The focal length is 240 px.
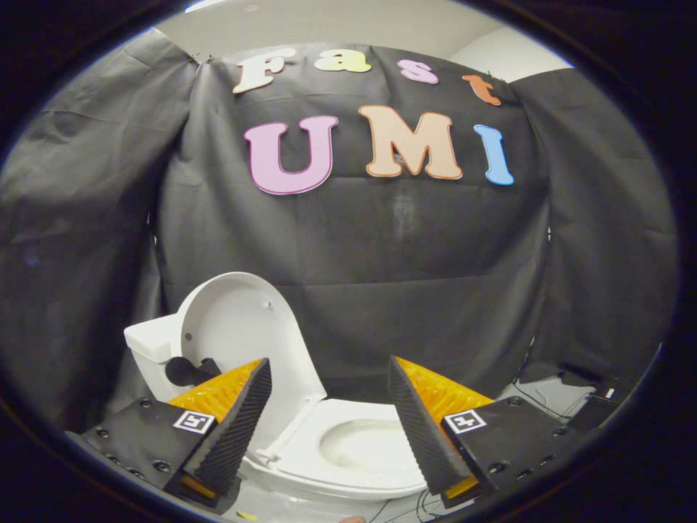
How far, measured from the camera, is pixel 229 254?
0.705 meters

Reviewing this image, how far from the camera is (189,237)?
0.680 m

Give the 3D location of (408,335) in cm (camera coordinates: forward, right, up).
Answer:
(74.8, 20.4, -28.2)

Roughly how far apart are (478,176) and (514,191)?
199 millimetres

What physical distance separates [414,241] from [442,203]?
7.09 inches

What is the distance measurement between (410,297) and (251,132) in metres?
0.862

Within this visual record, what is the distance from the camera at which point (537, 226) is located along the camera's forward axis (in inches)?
31.13

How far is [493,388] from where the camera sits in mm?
773

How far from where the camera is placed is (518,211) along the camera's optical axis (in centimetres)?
76.7

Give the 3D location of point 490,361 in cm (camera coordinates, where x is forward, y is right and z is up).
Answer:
(76.1, 58.5, -45.4)

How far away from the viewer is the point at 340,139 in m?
0.677

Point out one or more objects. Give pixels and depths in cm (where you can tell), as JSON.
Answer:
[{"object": "open bowl", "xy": [363, 444], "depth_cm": 36.5}, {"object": "seat ring", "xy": [302, 454]}, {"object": "white toilet lid", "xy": [240, 330]}, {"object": "dark box", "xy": [592, 399]}, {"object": "white tank", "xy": [151, 345]}]

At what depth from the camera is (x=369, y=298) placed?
73.8cm

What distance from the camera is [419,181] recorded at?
0.712m

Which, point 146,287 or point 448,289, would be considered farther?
point 448,289

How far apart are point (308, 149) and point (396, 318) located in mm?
691
